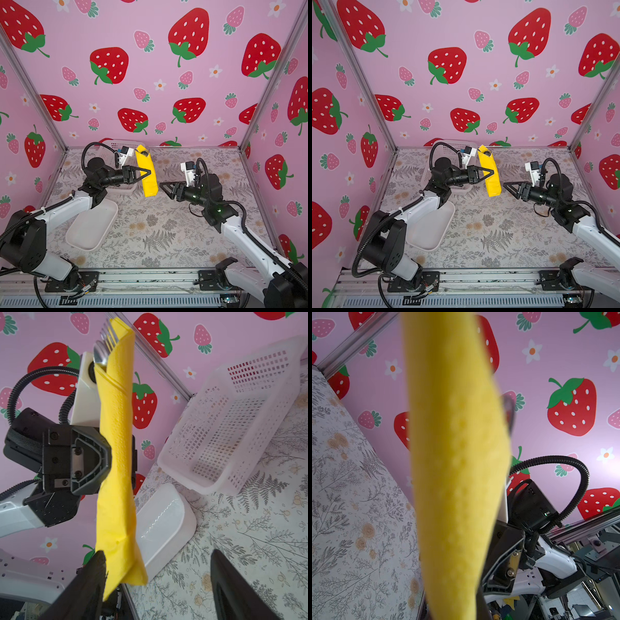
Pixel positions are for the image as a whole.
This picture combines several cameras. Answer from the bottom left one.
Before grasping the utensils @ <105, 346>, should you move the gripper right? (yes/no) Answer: no
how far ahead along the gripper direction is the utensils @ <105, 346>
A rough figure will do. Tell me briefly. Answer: The gripper's remaining advance to be level with the utensils @ <105, 346> is 9 cm.
